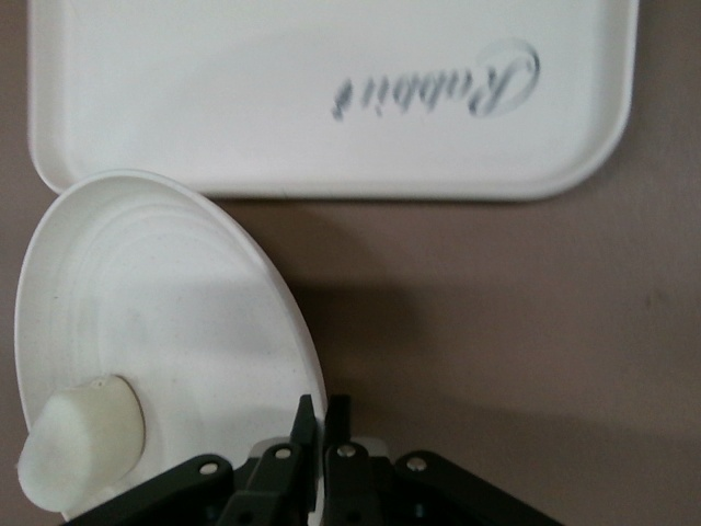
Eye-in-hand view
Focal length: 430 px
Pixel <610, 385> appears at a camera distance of one hundred fifty-nine millimetres.
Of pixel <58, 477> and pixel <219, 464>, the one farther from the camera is pixel <58, 477>.
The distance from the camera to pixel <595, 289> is one hundred sixty millimetres.
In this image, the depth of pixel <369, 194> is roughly one hundred eighty-six millimetres.
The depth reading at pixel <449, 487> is one hundred millimetres.
